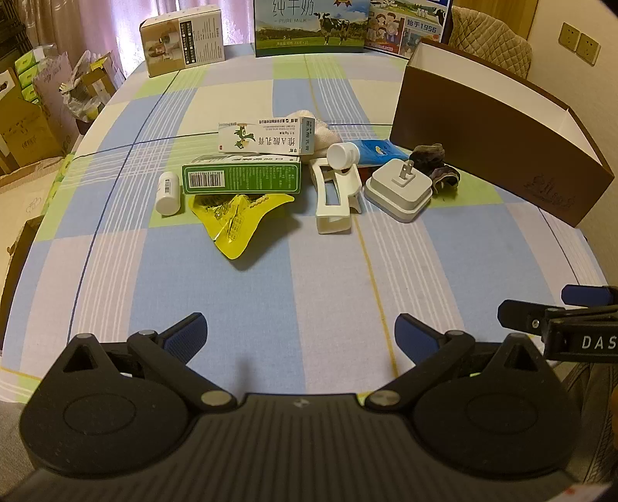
Input: Tell me the distance between the camera and the white carton located at (267, 135).
(A) 0.835 meters
(B) 0.490 meters
(C) 0.169 meters
(D) 0.288 meters
Output: D
Input: Depth reading at the white plug adapter located at (400, 189)?
(A) 0.136 meters
(B) 0.280 meters
Output: B
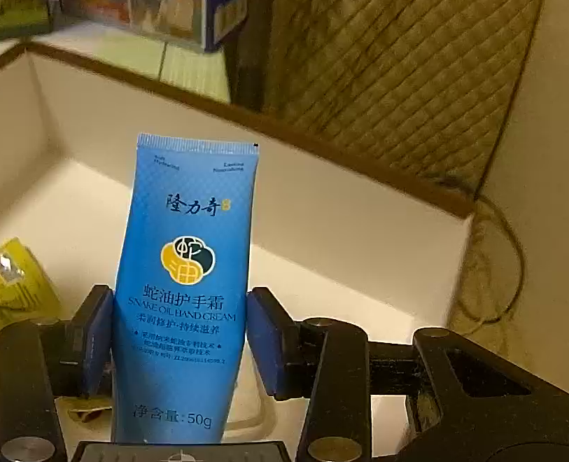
Input: Tell me the distance between the camera and the point at (280, 78).
(A) 0.671 meters
(B) 0.378 meters
(C) 1.193 meters
Output: A
Input: Depth reading at the blue plastic hand-cream tube located at (183, 278)?
(A) 0.065 meters
(B) 0.136 meters
Output: B
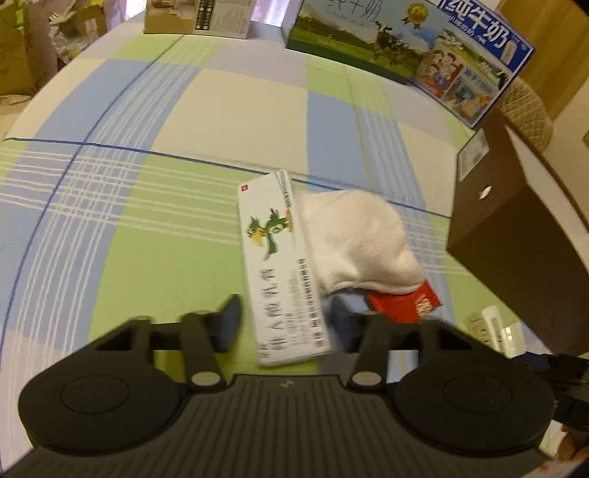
Input: Tell me the distance between the camera and the white sock located at (353, 239).
(A) 0.182 meters
(B) 0.060 meters
(C) 0.034 meters
(D) 0.104 meters
Output: A
Input: Depth reading at the milk carton case located at (405, 47)?
(A) 0.185 meters
(B) 0.407 meters
Output: B
